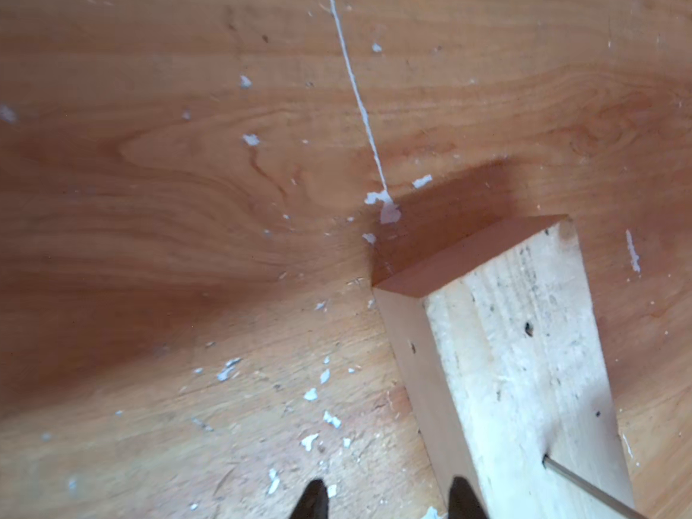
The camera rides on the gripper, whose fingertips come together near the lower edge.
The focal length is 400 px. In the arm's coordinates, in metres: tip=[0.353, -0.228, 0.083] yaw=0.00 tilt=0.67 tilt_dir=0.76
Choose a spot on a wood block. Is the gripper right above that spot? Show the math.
Wood block: pixel (489, 316)
Spot straight below the gripper: (301, 410)
Gap right in the image ≈ 0.056 m
Gap up in the image ≈ 0.035 m
Image right, in the arm's axes = (cos(yaw), sin(yaw)) = (cos(0.00), sin(0.00)) = (1.000, 0.000)
Image up, in the arm's axes = (-sin(yaw), cos(yaw)) = (0.000, 1.000)
Move = gap right * image right + gap up * image up = 0.056 * (1.000, 0.000) + 0.035 * (0.000, 1.000) = (0.056, 0.035) m
New position = tip + move = (0.353, -0.228) + (0.056, 0.035) = (0.409, -0.193) m
Distance to move = sqrt(0.056^2 + 0.035^2) = 0.066 m
Lined up (within 0.02 m)? 0.066 >= 0.02, so no
